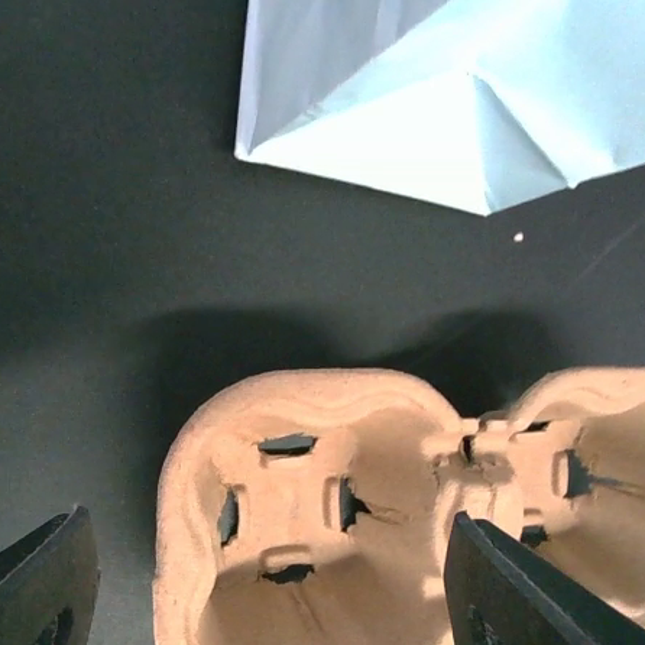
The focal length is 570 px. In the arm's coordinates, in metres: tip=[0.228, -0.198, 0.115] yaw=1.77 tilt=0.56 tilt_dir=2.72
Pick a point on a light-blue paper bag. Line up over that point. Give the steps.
Light-blue paper bag: at (480, 107)
Going straight down, the gripper lands at: (194, 470)
Offset right in the picture ≈ 0.091 m
Offset up in the picture ≈ 0.110 m
Picture right, in the arm's axes = (cos(yaw), sin(yaw)) = (cos(1.77), sin(1.77)) = (-0.198, 0.980)
Picture up, in the arm's axes = (-sin(yaw), cos(yaw)) = (-0.980, -0.198)
Move = offset right · picture right + offset up · picture up = 0.091 · (-0.198, 0.980) + 0.110 · (-0.980, -0.198) = (-0.126, 0.067) m
Target = tip + move = (0.228, -0.198) + (-0.126, 0.067) = (0.102, -0.131) m
Length of the move = √((-0.126)² + 0.067²) = 0.143 m
Already lined up (within 0.02 m)? 0.143 ≥ 0.02, so no
